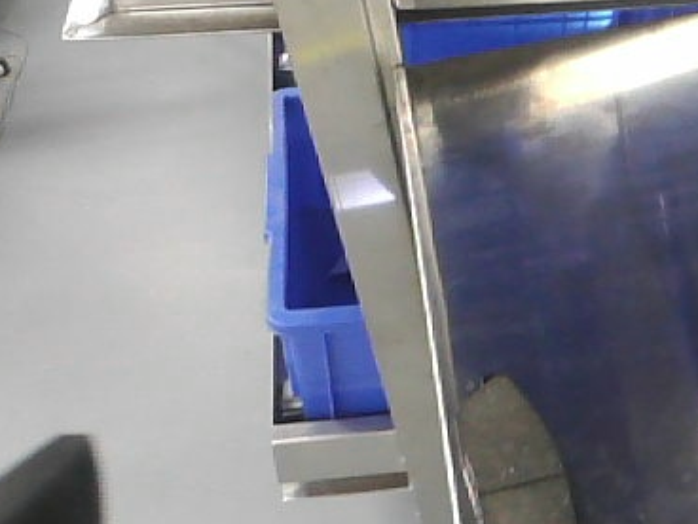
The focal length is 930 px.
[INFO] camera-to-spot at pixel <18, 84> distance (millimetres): 2148
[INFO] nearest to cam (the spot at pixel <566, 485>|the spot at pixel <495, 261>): spot at pixel <566, 485>
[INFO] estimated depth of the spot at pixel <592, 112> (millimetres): 481
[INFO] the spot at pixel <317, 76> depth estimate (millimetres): 536
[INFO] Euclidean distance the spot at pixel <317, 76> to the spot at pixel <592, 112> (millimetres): 158
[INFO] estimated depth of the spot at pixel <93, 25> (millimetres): 584
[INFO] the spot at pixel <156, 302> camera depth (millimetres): 1599
